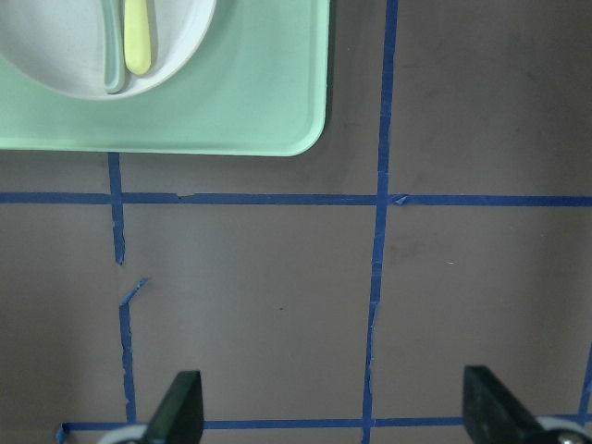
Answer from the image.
<question>In image terms, is the round off-white plate located at x=50, y=37 left of the end effector?
1. Yes
2. No</question>
<answer>1</answer>
<question>How far past the fingertips, in the pointing direction, is the round off-white plate located at x=50, y=37?
1. 125 mm
2. 214 mm</question>
<answer>2</answer>
<question>For alignment with the round off-white plate located at x=50, y=37, how much vertical motion in the tool frame does the gripper need?
1. up 191 mm
2. down 191 mm</question>
<answer>1</answer>
